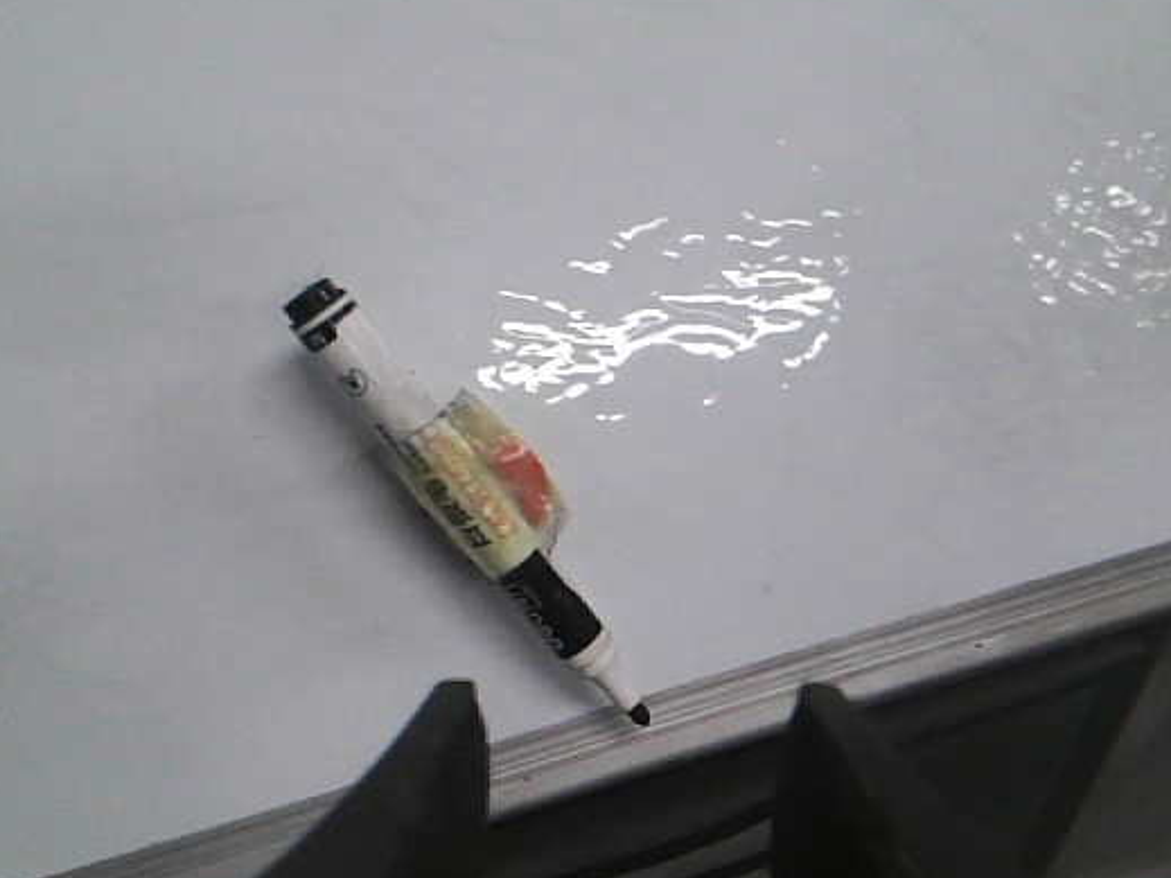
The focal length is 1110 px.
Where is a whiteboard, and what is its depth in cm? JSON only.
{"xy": [894, 285], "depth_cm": 30.1}
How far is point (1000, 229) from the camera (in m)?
0.305
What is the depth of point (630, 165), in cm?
28.2
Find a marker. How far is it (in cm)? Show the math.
Pixel: (443, 472)
Edges: (445, 531), (502, 487)
Span in pixels = sqrt((502 - 445)^2 + (531 - 487)^2) = 72 px
Actual span ≈ 1.7 cm
Depth = focal length * actual span / span in pixels = 1110 * 1.7 / 72 = 26.2 cm
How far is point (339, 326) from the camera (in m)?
0.243
